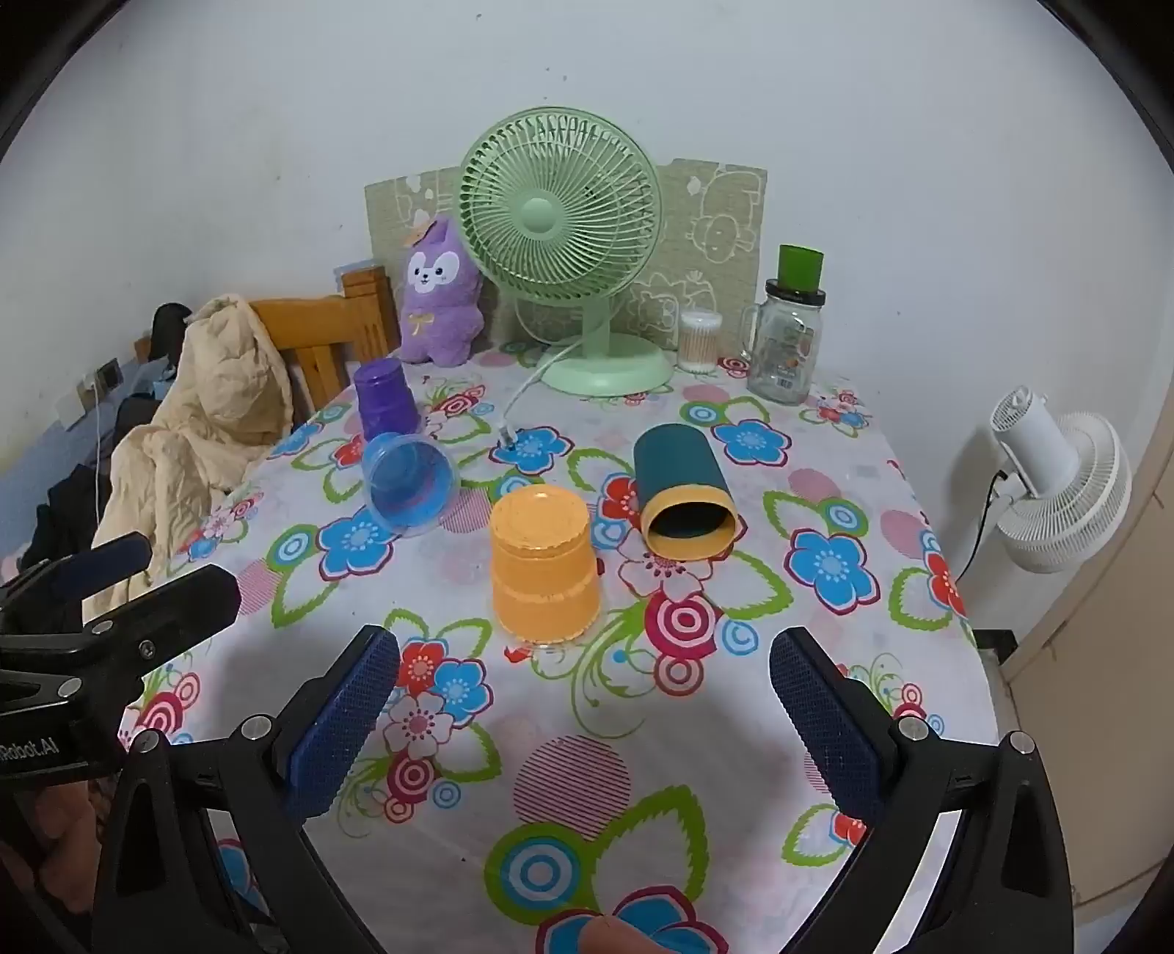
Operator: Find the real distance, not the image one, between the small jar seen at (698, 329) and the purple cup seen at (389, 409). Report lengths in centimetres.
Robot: roughly 37.9 centimetres
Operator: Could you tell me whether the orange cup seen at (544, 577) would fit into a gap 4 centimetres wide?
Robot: no
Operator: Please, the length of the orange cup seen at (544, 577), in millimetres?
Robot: roughly 92 millimetres
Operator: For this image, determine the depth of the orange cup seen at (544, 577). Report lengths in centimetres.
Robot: roughly 23.1 centimetres
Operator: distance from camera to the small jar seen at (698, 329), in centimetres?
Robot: roughly 52.8 centimetres
